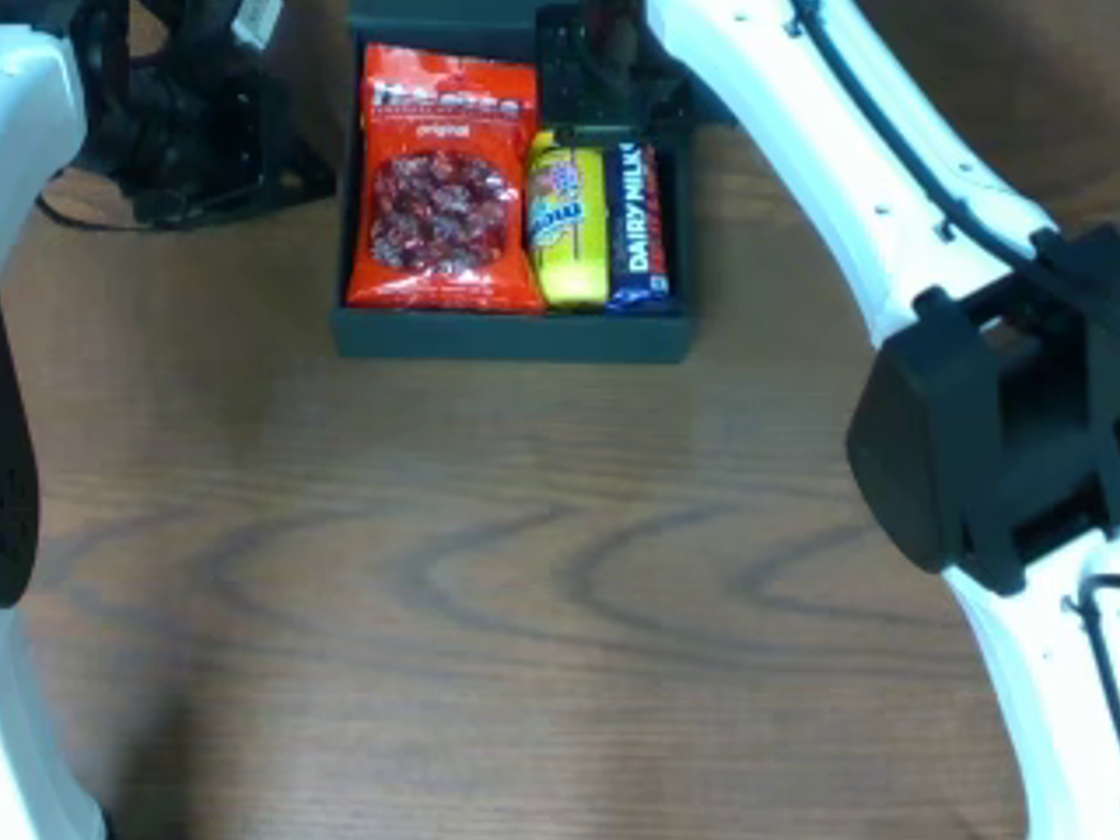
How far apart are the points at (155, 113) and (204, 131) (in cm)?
3.1
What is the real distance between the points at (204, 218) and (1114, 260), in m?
0.495
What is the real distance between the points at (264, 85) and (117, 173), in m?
0.086
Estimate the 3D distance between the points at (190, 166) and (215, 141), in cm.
1.8
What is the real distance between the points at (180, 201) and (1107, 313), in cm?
49.7
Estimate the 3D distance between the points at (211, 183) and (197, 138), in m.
0.029
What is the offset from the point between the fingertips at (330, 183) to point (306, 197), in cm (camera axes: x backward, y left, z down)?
3.1, 0.9, 1.0
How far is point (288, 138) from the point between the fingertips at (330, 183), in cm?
4.8
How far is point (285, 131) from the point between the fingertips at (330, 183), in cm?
5.4
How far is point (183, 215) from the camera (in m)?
0.851
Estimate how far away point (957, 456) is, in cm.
53.8
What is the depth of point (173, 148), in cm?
79.8
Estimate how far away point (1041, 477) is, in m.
0.572
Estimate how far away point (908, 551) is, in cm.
60.7
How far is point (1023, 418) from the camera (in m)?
0.574
